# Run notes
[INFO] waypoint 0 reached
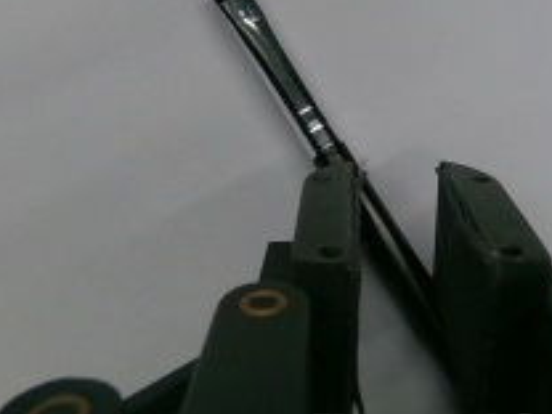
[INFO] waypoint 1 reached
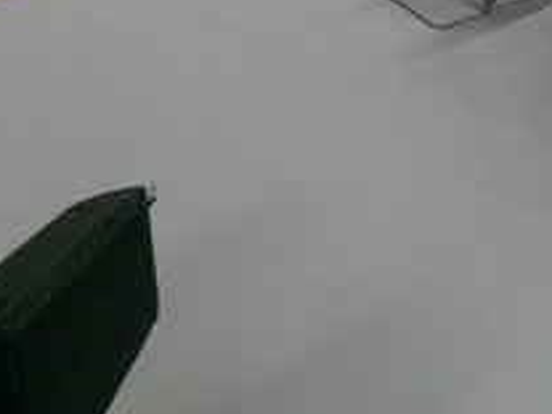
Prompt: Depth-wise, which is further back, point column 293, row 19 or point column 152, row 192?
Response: Point column 293, row 19

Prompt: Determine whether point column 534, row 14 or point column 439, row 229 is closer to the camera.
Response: Point column 439, row 229

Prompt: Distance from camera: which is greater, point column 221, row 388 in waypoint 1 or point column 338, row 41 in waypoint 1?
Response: Point column 338, row 41 in waypoint 1

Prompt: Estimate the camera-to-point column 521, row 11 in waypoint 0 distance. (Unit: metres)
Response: 0.125 metres

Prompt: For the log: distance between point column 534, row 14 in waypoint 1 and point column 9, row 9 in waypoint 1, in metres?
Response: 0.340 metres

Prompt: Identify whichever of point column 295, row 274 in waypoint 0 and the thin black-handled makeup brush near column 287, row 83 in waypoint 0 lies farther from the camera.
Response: The thin black-handled makeup brush near column 287, row 83 in waypoint 0

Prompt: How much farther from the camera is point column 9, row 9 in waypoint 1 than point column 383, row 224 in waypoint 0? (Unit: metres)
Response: 0.278 metres

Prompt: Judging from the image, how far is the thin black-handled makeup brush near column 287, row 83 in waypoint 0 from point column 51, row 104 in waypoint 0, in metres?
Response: 0.051 metres

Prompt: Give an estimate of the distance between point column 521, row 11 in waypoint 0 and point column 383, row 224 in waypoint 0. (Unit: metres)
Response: 0.066 metres

